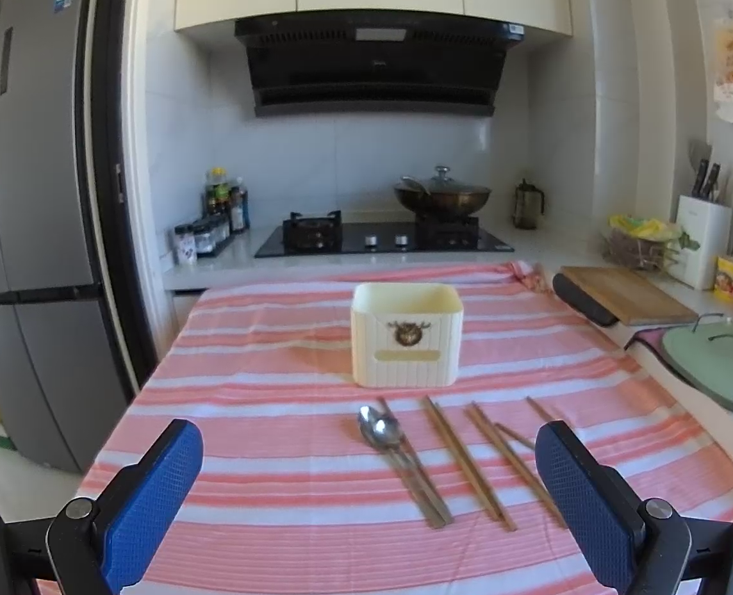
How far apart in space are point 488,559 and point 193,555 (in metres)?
0.286

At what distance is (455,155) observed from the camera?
147.1 cm

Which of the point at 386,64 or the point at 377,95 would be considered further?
the point at 377,95

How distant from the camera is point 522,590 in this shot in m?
0.260

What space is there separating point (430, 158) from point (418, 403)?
1.171 meters

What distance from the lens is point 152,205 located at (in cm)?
91.6

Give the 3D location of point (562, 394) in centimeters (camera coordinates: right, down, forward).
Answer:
(30.4, 14.8, 54.6)

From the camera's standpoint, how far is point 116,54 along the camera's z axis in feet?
2.247

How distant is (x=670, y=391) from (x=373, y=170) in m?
1.270

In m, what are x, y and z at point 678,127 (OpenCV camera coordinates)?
(0.901, -0.505, 0.802)

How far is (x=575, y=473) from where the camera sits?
0.266 feet

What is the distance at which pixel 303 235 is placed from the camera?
120.1cm

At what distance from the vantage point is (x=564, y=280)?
33.98 inches

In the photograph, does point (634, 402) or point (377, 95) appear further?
point (377, 95)

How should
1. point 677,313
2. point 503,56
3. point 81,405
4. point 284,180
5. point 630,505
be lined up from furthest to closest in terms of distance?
point 284,180
point 503,56
point 81,405
point 677,313
point 630,505

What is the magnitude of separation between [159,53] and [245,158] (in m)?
0.617

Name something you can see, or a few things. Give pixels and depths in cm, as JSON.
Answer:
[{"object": "striped table", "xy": [307, 566], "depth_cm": 30.3}, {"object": "box", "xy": [407, 335], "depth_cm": 55.3}]

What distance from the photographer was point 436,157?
1.471 meters
